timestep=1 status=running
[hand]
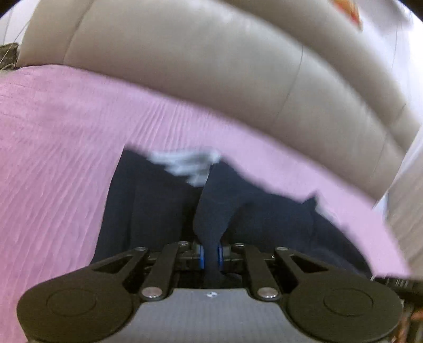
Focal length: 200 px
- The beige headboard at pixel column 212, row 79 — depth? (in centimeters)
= 48.6
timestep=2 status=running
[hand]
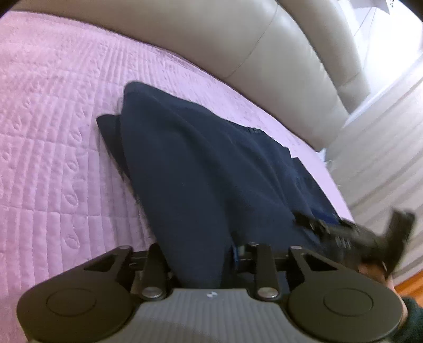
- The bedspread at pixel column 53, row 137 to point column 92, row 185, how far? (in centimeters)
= 5.8
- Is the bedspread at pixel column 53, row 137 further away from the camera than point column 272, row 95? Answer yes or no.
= No
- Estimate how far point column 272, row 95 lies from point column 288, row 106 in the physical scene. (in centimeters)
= 12.4
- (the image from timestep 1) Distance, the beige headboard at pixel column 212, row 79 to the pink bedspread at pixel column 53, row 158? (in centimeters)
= 44.2
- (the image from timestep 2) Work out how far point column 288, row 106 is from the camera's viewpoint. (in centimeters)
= 74.4
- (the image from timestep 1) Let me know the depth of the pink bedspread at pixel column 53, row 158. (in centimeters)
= 18.5
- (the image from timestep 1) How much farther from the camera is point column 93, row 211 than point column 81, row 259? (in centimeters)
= 3.8
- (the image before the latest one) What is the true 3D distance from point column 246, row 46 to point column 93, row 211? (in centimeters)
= 52.6
